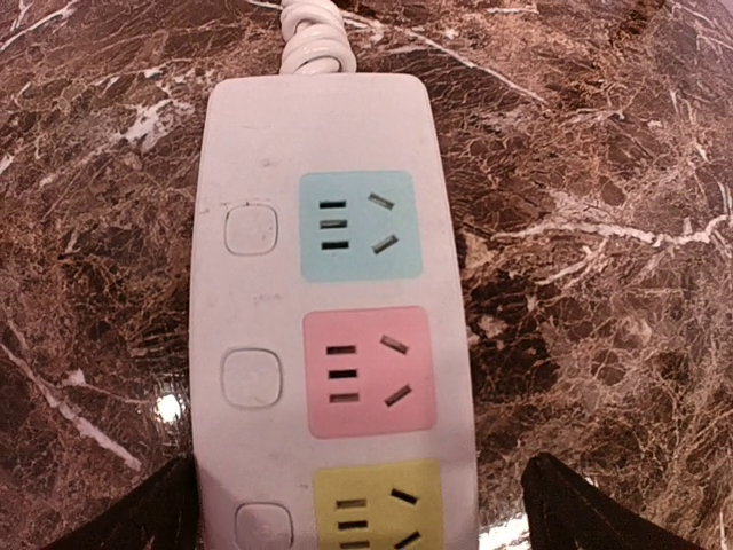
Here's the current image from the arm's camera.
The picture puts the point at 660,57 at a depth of 20cm.
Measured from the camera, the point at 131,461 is 11cm away.
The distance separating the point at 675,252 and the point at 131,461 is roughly 26cm.
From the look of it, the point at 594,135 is 17cm from the camera.
